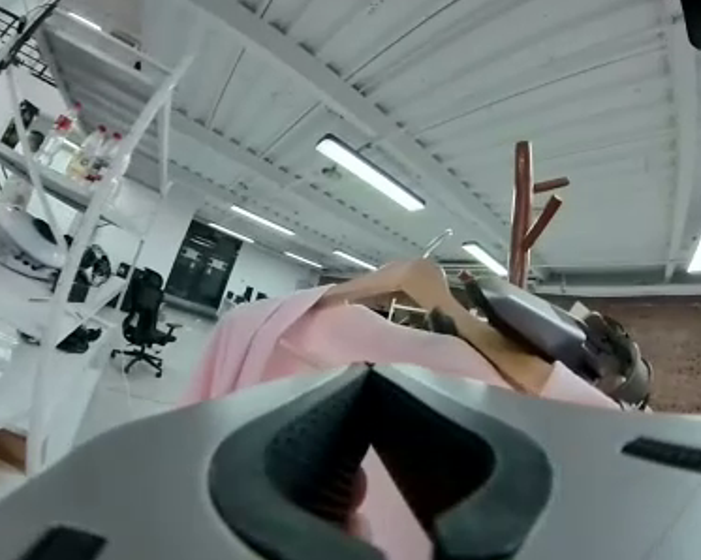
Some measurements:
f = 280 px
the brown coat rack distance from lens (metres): 0.40
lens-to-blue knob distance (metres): Not in frame
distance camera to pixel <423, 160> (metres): 2.30
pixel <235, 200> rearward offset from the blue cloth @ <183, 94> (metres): Not in view
